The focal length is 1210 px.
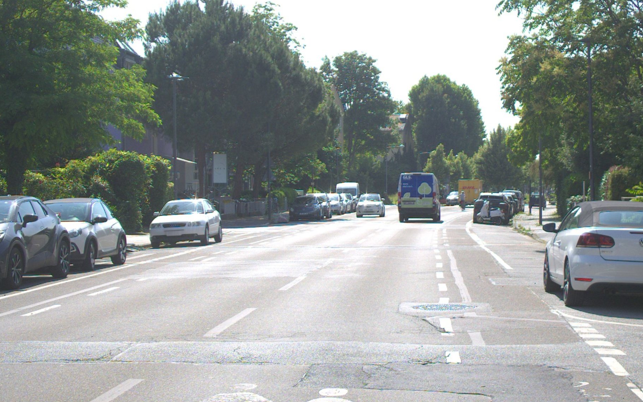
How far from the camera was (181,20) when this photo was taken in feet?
225

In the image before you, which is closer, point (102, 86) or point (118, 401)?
point (118, 401)

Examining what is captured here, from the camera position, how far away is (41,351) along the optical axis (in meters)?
11.4

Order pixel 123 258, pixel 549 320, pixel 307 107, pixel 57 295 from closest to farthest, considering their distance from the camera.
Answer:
1. pixel 549 320
2. pixel 57 295
3. pixel 123 258
4. pixel 307 107

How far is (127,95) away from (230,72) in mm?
26876

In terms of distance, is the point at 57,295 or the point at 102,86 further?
the point at 102,86

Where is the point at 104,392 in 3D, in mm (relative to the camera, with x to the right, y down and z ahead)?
(-1598, 1406, 8955)

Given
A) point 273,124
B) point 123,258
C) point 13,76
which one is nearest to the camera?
point 123,258

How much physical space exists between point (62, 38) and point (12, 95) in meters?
4.20

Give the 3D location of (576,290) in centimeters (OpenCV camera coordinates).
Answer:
(336, 116, 1597)

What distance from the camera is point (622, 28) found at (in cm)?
3791

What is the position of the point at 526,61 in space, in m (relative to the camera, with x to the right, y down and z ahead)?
(6.29, -4.26, 37.30)

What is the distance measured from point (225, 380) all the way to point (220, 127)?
179 ft

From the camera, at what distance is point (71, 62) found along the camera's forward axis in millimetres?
36502

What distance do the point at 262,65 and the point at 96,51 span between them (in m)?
28.7

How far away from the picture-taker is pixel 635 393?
350 inches

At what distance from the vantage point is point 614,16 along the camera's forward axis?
1461 inches

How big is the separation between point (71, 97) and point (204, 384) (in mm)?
26449

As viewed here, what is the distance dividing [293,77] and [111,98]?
37850 mm

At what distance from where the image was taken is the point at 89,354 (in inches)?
438

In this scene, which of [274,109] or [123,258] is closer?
[123,258]

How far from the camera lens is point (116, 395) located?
28.9 feet

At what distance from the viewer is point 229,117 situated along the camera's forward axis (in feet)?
211
